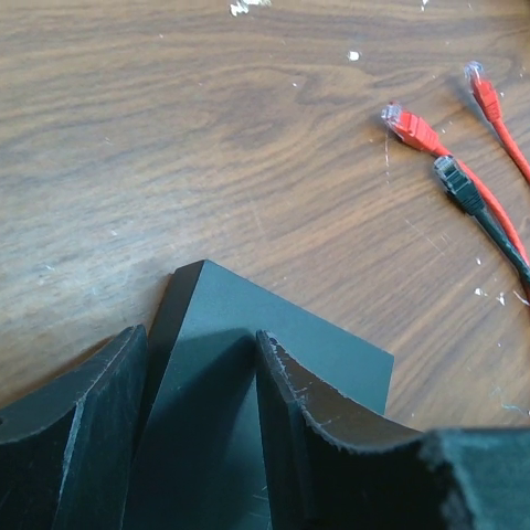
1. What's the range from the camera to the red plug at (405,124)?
24.6 centimetres
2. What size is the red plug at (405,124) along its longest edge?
4.0 centimetres
